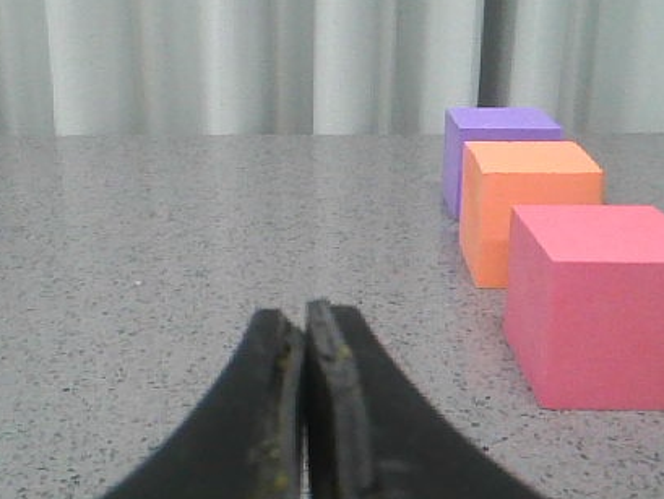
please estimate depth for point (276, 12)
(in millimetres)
698 millimetres or so.
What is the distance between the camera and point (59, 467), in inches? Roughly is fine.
That's 11 inches.
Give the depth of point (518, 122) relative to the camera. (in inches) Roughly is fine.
Depth: 20 inches.
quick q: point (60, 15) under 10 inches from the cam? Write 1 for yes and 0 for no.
0
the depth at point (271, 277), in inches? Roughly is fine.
Somewhere near 17 inches.
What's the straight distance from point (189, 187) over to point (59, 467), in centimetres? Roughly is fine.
It's about 31 centimetres.
